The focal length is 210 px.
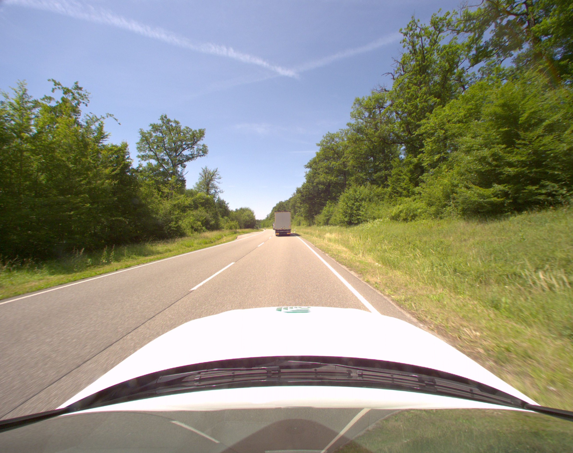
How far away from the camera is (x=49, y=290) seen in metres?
5.64

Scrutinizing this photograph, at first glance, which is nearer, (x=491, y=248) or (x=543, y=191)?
(x=491, y=248)

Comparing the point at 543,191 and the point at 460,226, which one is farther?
the point at 460,226

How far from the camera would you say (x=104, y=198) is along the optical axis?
15286 mm

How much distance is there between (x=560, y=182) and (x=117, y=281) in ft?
52.6

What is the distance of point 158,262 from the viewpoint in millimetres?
10121

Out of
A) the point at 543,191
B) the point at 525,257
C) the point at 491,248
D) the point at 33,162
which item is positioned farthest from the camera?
the point at 33,162

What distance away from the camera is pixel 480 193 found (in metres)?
9.17

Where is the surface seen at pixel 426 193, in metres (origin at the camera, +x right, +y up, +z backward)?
(9.98, 2.27, -15.72)

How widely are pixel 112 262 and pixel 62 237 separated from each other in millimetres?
5673

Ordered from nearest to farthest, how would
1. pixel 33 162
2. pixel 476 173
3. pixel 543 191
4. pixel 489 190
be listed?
pixel 543 191
pixel 489 190
pixel 476 173
pixel 33 162

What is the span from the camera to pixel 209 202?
76.0 meters

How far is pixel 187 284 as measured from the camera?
586 centimetres

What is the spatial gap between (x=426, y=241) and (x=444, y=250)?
5.39 feet

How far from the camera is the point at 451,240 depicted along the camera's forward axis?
9000 millimetres

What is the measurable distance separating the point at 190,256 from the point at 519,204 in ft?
51.0

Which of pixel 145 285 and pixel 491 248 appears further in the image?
pixel 491 248

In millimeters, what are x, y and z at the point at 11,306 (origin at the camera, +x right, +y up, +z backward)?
(-5745, -1657, -4420)

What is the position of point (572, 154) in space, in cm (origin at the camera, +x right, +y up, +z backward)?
(975, 239, -741)

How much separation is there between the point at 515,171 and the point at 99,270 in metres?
16.8

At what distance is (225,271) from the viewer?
7.34 meters

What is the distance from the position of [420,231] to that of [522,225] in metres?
4.65

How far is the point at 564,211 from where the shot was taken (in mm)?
7335
